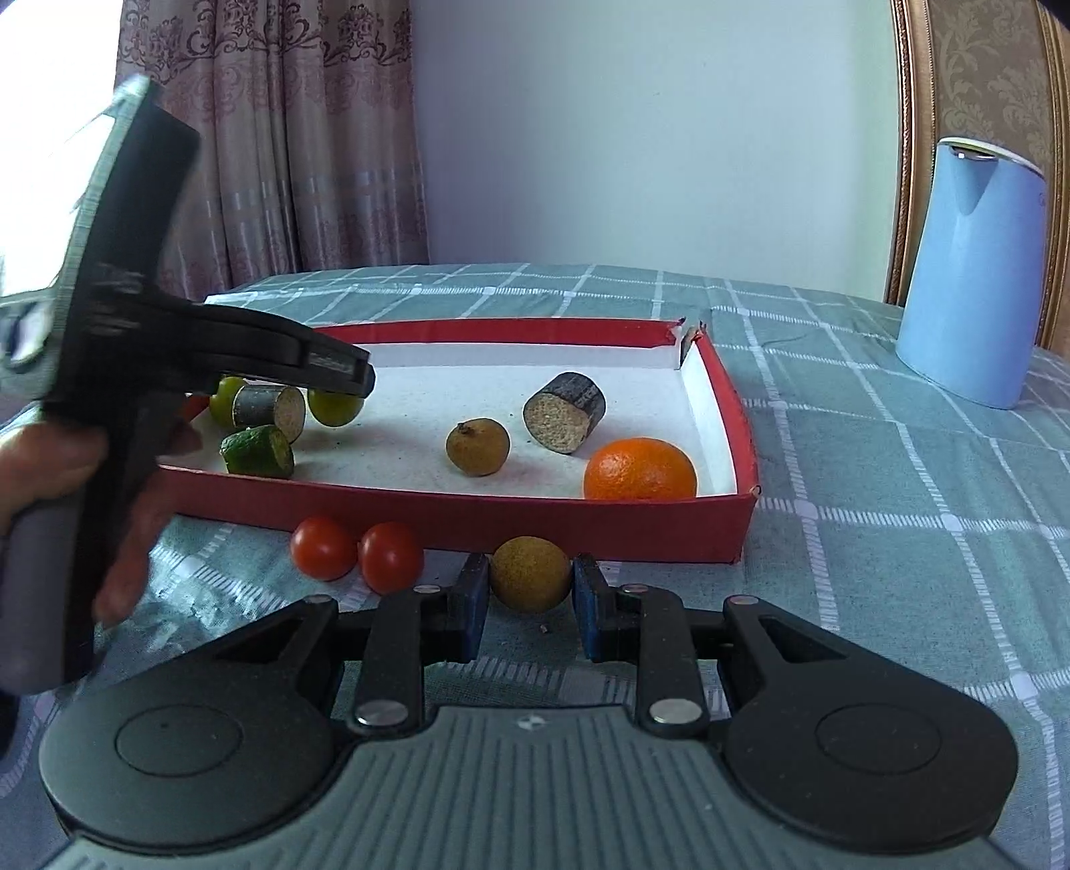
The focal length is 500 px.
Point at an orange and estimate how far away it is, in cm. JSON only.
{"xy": [640, 470], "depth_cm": 18.4}
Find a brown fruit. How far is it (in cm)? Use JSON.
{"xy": [530, 574], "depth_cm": 13.4}
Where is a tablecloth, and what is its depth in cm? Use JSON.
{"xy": [903, 536], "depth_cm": 18.8}
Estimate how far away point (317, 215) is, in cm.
100.8
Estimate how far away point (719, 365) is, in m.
0.266
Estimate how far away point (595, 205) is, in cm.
109.7
